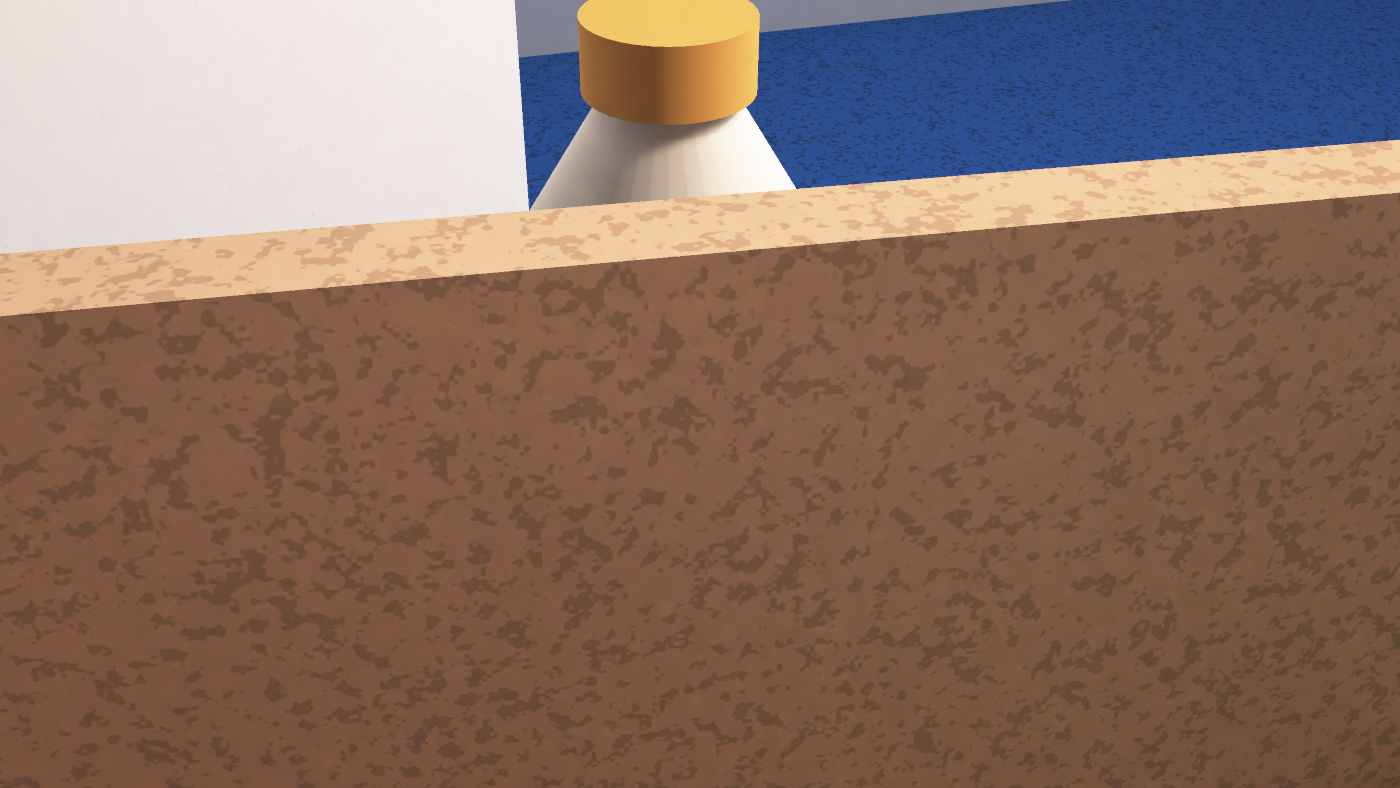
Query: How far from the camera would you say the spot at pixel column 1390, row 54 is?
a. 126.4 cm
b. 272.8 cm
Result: b.
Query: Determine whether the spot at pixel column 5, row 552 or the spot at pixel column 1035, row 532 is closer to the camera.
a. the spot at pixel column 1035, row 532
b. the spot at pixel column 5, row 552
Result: b.
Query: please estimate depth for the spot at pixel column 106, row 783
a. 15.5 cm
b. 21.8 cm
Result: a.
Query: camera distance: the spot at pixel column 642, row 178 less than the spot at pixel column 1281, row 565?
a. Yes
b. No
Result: b.
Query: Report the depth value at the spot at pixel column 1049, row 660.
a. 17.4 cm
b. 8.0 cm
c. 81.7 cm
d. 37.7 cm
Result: a.
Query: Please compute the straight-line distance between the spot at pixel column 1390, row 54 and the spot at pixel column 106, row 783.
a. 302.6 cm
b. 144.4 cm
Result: a.
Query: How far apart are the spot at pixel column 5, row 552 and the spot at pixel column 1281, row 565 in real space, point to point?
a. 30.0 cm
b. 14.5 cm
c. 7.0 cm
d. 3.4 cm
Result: b.
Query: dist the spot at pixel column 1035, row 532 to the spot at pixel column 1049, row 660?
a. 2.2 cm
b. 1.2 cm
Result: a.
